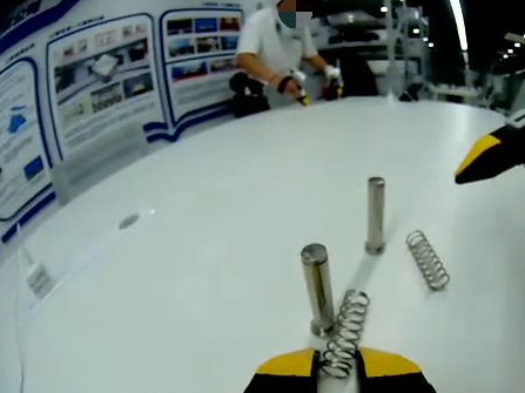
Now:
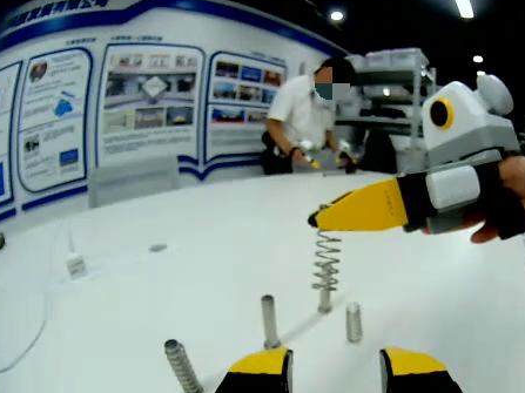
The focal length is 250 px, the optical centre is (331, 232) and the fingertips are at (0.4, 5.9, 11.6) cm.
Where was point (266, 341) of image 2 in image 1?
[313, 324]
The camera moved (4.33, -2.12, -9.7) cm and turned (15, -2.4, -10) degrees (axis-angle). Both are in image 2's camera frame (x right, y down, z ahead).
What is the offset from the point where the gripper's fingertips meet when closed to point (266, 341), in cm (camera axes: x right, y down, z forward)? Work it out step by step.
Same point in image 1: (313, 324)
Lens distortion: too large to triangulate
Depth ≈ 21.1 cm
Right of the camera ≈ -6.1 cm
Down from the camera ≈ 10.2 cm
Offset = (right, down, depth) - fingertips = (-6.1, 10.2, 21.1) - (0.4, 5.9, 11.6) = (-6.5, 4.3, 9.5) cm
Between the fingers? no
